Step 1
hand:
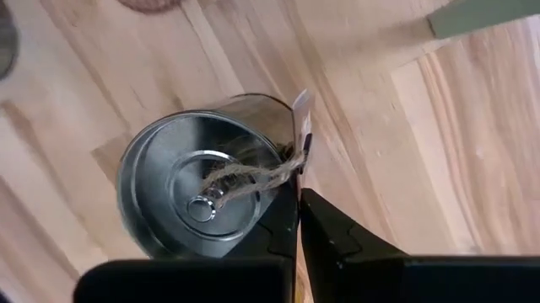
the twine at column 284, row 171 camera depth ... 103 mm.
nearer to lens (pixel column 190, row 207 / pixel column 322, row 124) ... Pixel column 190, row 207.
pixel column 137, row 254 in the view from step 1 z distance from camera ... 240 mm.
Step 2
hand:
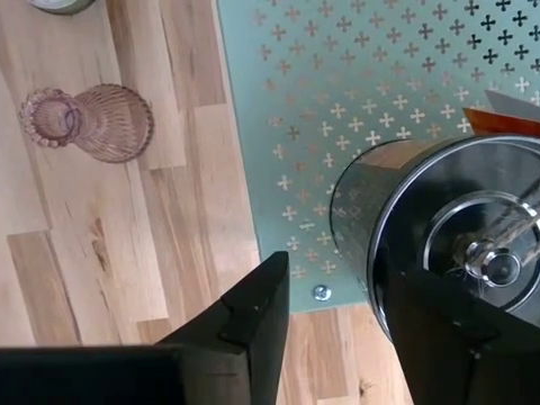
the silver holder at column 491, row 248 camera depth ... 98 mm.
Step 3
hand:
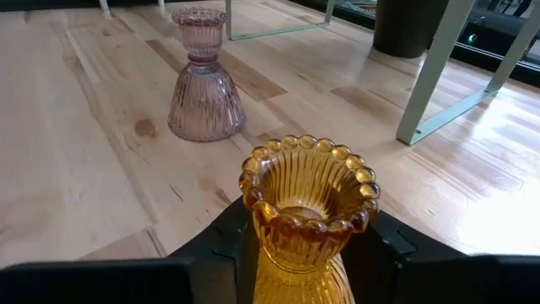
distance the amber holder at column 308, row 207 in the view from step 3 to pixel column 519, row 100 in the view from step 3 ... 384 mm.
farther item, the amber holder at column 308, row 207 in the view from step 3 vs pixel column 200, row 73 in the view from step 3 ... Pixel column 200, row 73 in the view from step 3.
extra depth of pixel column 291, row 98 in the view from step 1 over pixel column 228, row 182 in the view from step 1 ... 66 mm.
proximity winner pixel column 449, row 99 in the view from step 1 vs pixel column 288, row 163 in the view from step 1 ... Pixel column 288, row 163 in the view from step 1.
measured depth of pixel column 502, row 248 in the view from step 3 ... 170 mm.
